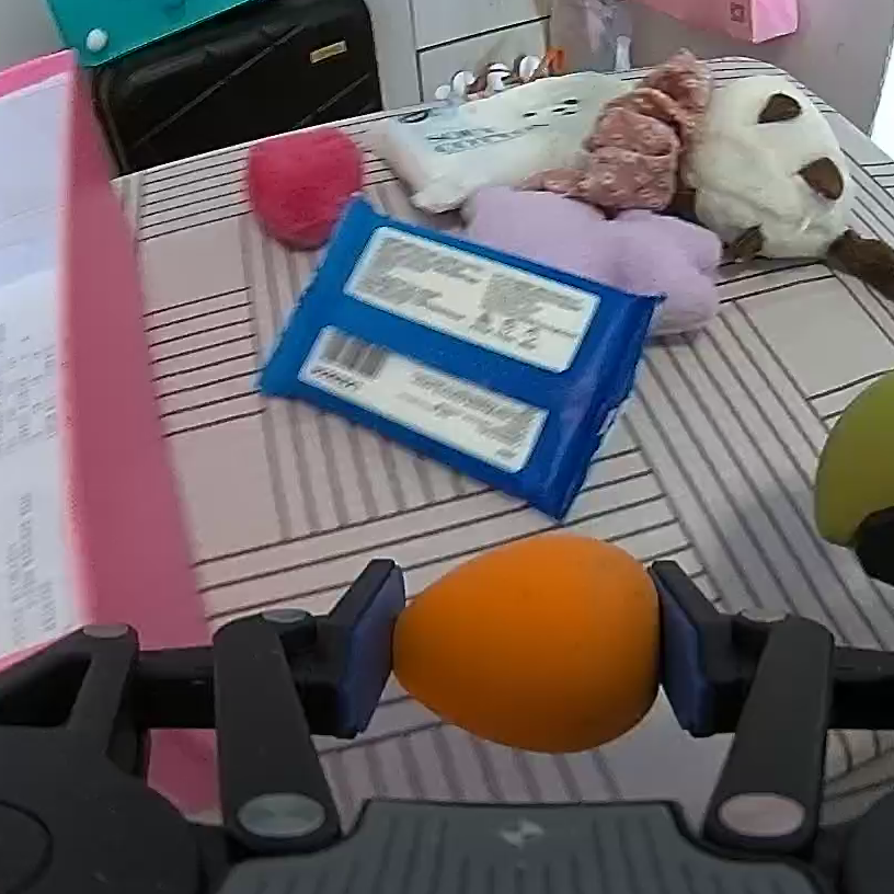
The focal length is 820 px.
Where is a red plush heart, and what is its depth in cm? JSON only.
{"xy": [305, 185], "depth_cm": 34.9}
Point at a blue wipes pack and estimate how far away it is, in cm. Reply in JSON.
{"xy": [458, 350], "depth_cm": 28.6}
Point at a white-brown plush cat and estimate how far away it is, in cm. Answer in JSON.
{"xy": [776, 174], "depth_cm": 31.7}
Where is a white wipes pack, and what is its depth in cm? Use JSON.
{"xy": [502, 136], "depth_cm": 37.8}
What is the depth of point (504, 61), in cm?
131.6
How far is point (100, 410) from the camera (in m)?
0.188
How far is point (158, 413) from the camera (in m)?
0.292
